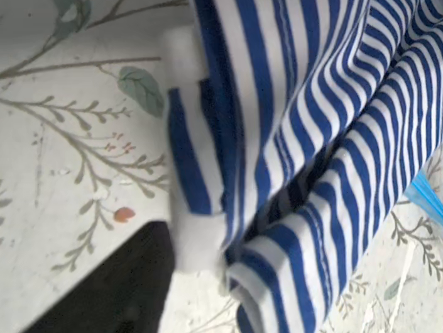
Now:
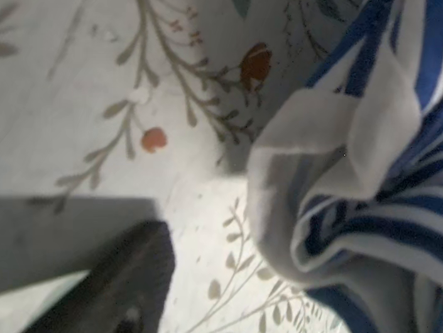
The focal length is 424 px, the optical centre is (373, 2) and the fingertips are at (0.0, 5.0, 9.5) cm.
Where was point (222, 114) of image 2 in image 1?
[172, 182]
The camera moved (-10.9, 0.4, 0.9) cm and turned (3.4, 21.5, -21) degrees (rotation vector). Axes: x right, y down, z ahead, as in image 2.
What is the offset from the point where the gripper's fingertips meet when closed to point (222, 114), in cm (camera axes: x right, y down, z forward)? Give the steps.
Match in image 1: (172, 182)
Lens distortion: small
With the camera's turn undone = (172, 182) rotated by (-3.4, -21.5, 21) degrees = (-176, 130)
Parallax in x = -176 - 222 = -398 px
Pixels from centre = -176 - 373 = -549 px
Depth = (focal length * move right - pixels from centre * move ahead) / parallax = (424 * (-10.9) - (-549) * 0.9) / (-398) = (-4621.6 - (-494.1)) / (-398) = -4127.5 / (-398) = 10.4 cm
Right of the camera = (x - centre x) * depth / focal length = (222 - 373) * 10.4 / 424 = -3.7 cm
Down from the camera = (y - centre y) * depth / focal length = (114 - 2) * 10.4 / 424 = 2.7 cm
Offset = (right, down, depth) - fingertips = (-3.7, 2.7, 10.4) - (0.0, 5.0, 9.5) = (-3.7, -2.3, 0.9) cm
Between the fingers? no
